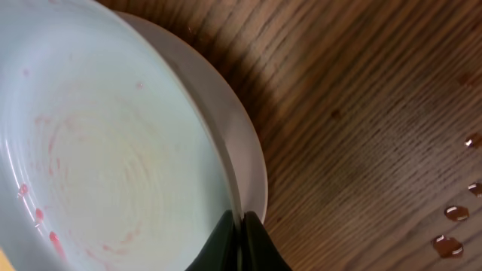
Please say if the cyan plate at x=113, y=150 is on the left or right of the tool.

Aligning the TCP with the cyan plate at x=113, y=150 requires a shift to the left.

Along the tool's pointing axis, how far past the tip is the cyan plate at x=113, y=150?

The cyan plate at x=113, y=150 lies ahead of the gripper tips, along the gripper axis, by 4.9 cm.

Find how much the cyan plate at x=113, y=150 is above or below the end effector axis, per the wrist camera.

The up/down offset of the cyan plate at x=113, y=150 from the tool axis, in the gripper's own frame, is 0.5 cm up.

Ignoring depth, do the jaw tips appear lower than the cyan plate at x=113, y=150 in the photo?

Yes.

